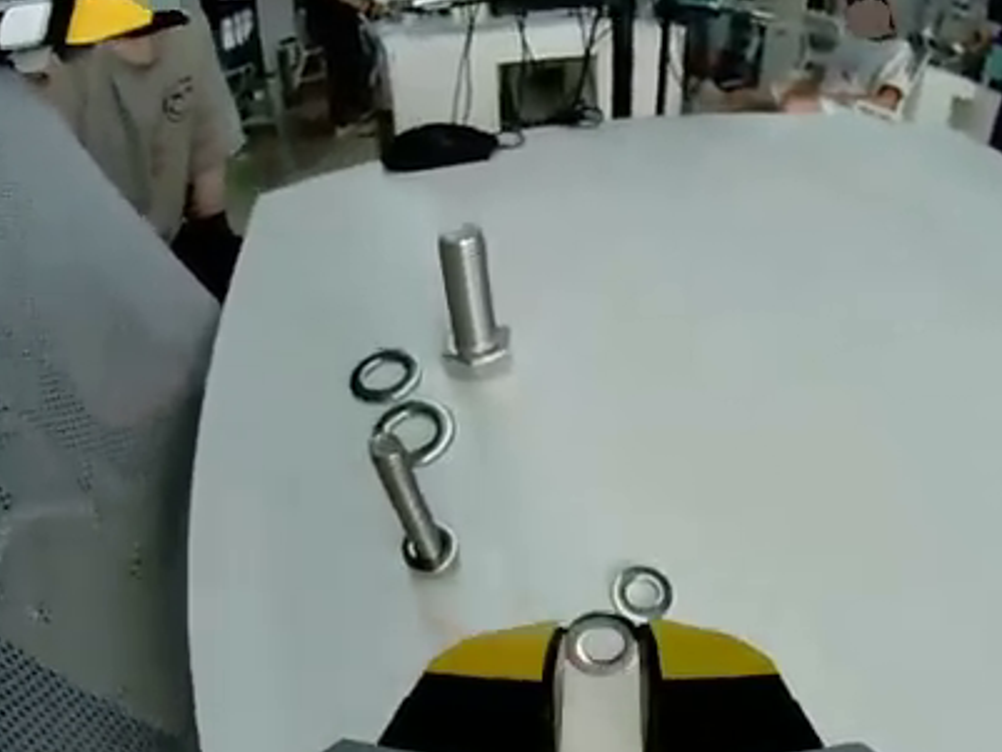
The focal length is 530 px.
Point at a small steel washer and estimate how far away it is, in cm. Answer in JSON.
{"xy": [388, 358], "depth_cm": 24.9}
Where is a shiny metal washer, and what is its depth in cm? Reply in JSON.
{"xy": [638, 575], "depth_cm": 17.0}
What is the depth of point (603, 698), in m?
0.140
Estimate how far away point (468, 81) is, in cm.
175.0
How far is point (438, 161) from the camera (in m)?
0.444
